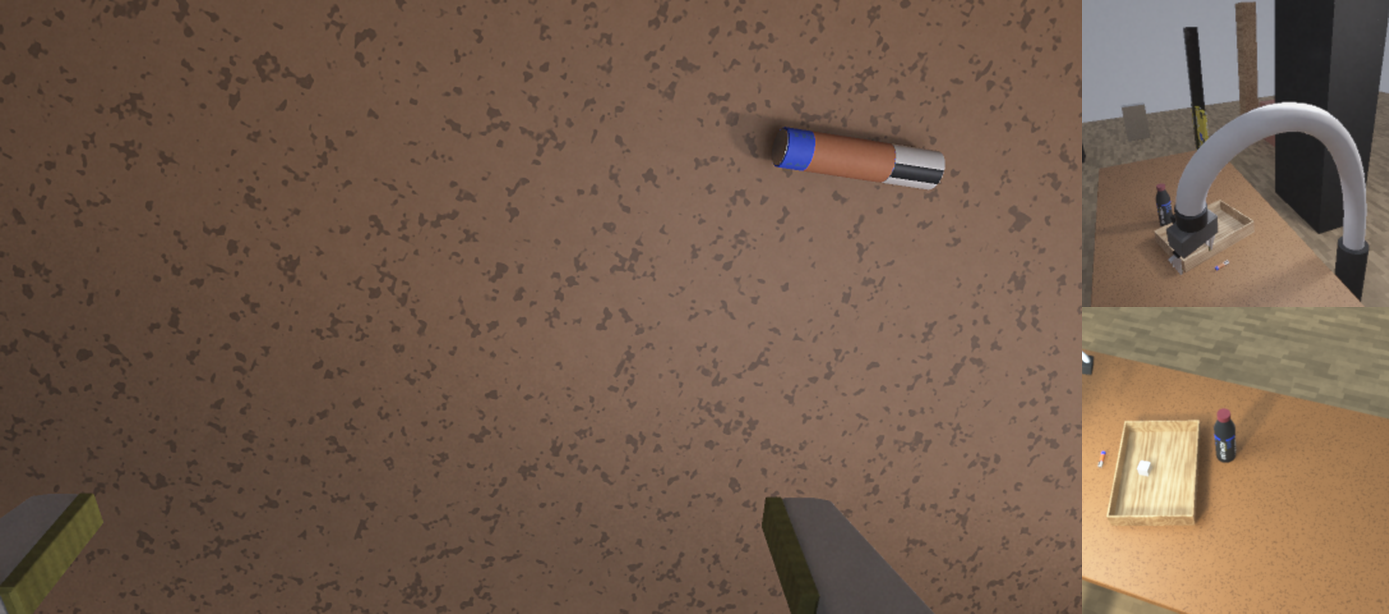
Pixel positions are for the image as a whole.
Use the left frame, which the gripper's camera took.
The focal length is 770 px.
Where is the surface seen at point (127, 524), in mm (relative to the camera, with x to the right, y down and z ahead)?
(-119, 63, 221)

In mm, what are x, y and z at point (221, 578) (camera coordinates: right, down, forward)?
(-94, 80, 228)

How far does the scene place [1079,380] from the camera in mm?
234

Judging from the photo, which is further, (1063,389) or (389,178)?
(1063,389)

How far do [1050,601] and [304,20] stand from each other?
29.0 centimetres

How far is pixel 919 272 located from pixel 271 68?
186 mm

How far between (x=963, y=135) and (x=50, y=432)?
265 millimetres

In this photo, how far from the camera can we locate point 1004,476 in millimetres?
241

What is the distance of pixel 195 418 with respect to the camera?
21.4cm

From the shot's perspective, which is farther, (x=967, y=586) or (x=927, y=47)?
(x=967, y=586)

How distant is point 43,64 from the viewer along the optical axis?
0.616ft

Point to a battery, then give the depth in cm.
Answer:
[858, 158], 20.0 cm

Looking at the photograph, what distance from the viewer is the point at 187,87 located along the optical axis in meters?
0.192

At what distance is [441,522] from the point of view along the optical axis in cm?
22.9

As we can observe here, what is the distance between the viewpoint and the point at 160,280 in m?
0.204

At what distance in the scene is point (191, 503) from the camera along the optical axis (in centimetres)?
22.1

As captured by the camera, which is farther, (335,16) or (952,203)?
(952,203)

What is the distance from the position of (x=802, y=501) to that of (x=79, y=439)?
0.200 m
